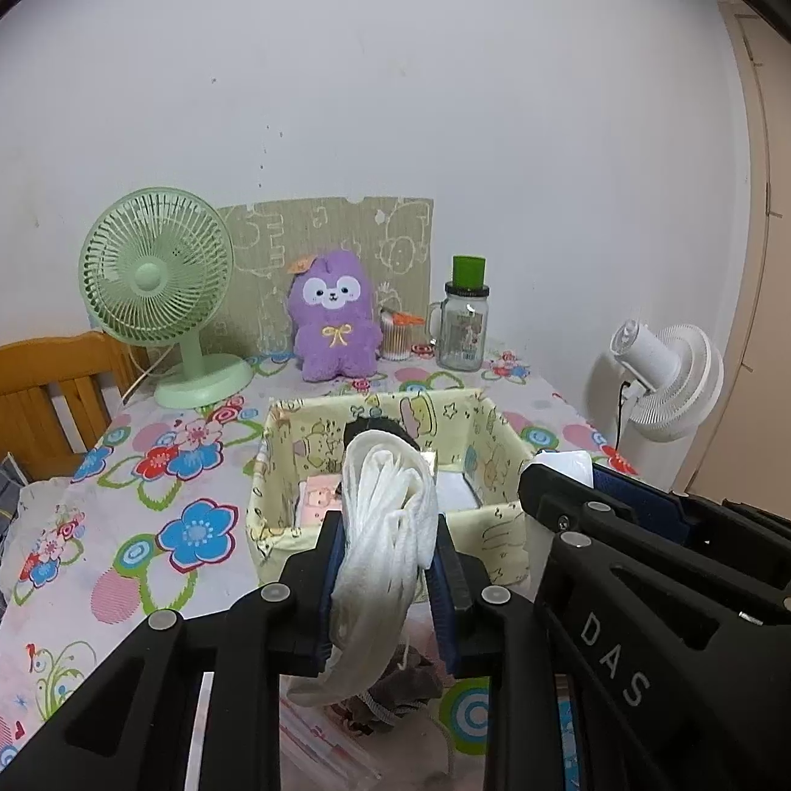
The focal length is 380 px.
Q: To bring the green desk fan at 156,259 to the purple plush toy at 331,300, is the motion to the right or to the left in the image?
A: right
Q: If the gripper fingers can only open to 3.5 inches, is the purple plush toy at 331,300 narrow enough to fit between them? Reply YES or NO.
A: NO
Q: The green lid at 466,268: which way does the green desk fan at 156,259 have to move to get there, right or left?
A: right
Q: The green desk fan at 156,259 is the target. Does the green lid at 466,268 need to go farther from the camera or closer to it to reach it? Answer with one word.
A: closer
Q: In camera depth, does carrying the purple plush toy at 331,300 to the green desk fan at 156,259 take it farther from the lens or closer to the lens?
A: closer
